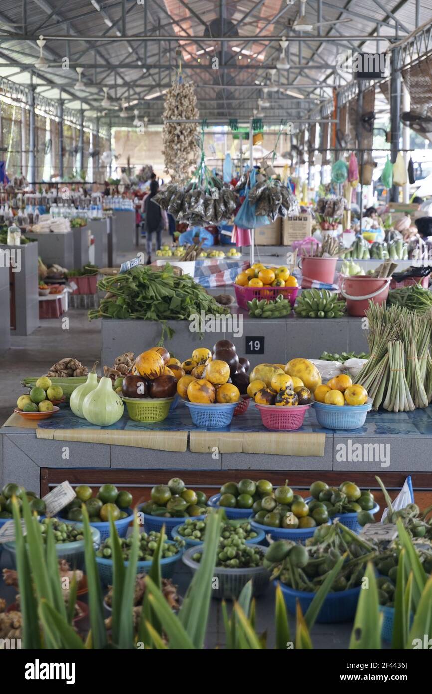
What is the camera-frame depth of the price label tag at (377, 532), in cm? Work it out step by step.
Edges: (359, 533), (397, 532)
True size across the view ≈ 9.3 cm
Size in pixels = √((397 - 359)² + (533 - 532)²) = 38 px
Focal length ≈ 800 px
Distance from the camera = focal length × true size / size in pixels = 800 × 9.3 / 38 = 195.8 cm
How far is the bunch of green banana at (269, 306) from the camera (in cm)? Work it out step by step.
Edges: (248, 311), (292, 305)
True size across the view ≈ 28.9 cm
Size in pixels = √((292 - 248)² + (311 - 305)²) = 44 px
Distance from the camera = focal length × true size / size in pixels = 800 × 28.9 / 44 = 525.5 cm
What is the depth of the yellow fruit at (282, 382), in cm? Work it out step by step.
Edges: (270, 383), (293, 383)
True size across the view ≈ 8.5 cm
Size in pixels = 293 - 270 = 23 px
Distance from the camera = focal length × true size / size in pixels = 800 × 8.5 / 23 = 295.7 cm
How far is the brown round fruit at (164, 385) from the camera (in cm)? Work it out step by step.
Edges: (148, 386), (176, 386)
True size across the view ≈ 11.0 cm
Size in pixels = 176 - 148 = 28 px
Distance from the camera = focal length × true size / size in pixels = 800 × 11.0 / 28 = 314.3 cm
